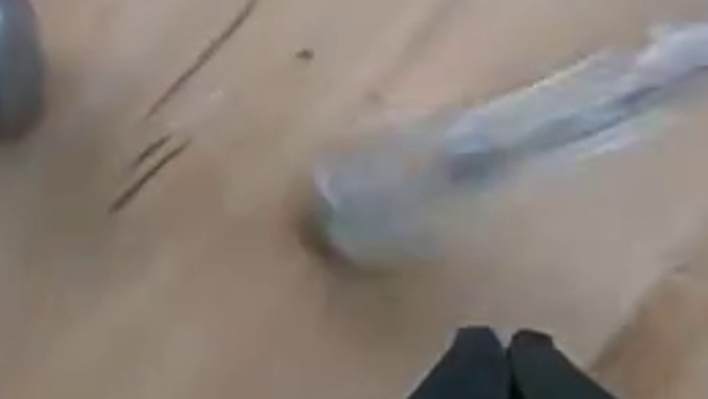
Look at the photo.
| spatial distance the surface at (321, 342) to the surface at (414, 260) | 1.8 centimetres |
| sensor-to-surface at (414, 260) distance | 13.1 centimetres |
| distance camera to the surface at (690, 69) | 13.5 centimetres |
| depth of the surface at (321, 342) | 12.9 centimetres |
